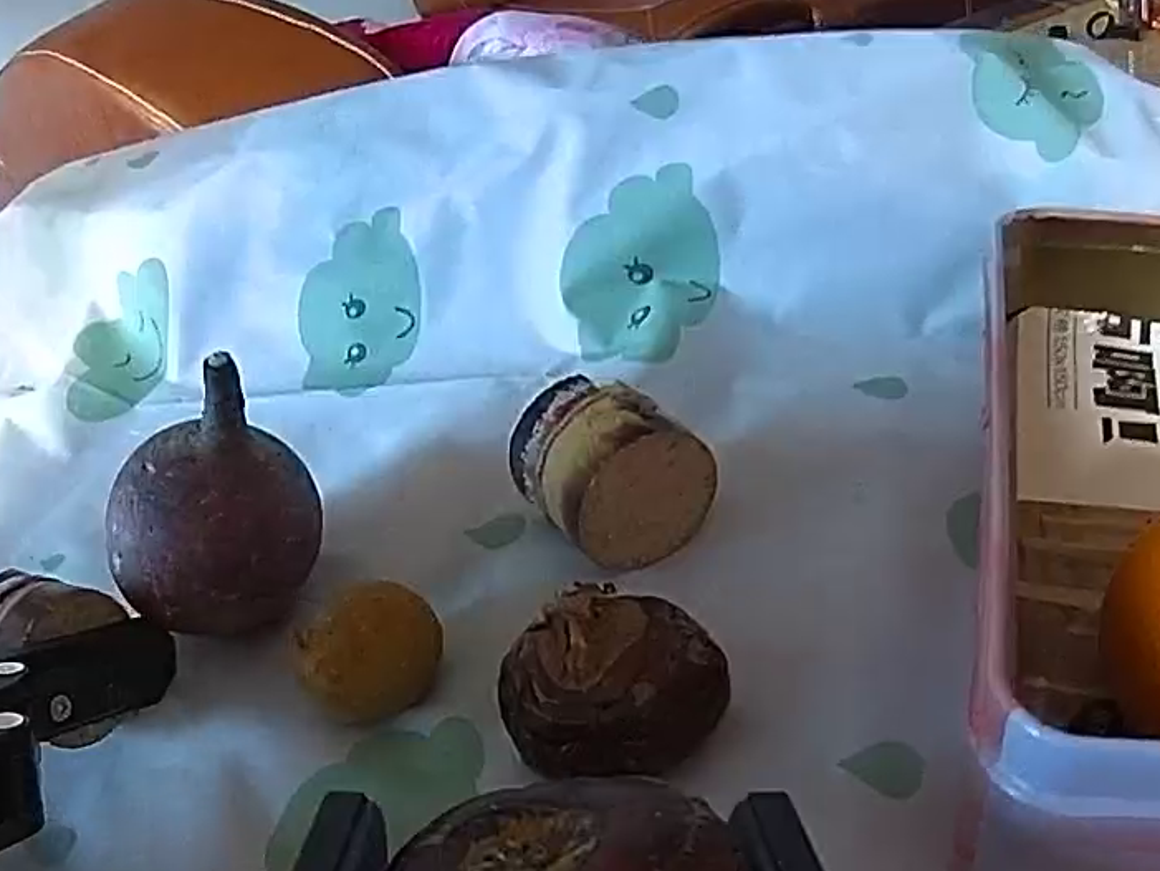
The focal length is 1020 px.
Pushing it away from the image centre, which direction does the small yellow fruit at (368, 648) go: right or left?
left
Of left or right, which half of the picture lacks the small yellow fruit at (368, 648)?
right
